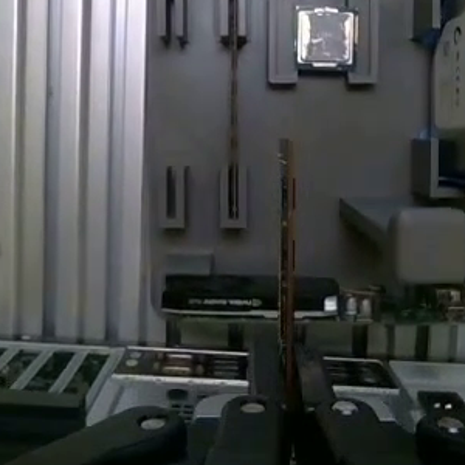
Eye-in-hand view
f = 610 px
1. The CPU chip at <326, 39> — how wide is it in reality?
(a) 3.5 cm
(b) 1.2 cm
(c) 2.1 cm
a
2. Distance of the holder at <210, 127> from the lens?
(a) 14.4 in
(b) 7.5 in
a
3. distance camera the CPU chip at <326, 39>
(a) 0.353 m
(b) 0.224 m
a
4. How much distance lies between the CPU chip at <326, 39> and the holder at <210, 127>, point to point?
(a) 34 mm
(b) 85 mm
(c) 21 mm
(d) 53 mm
b
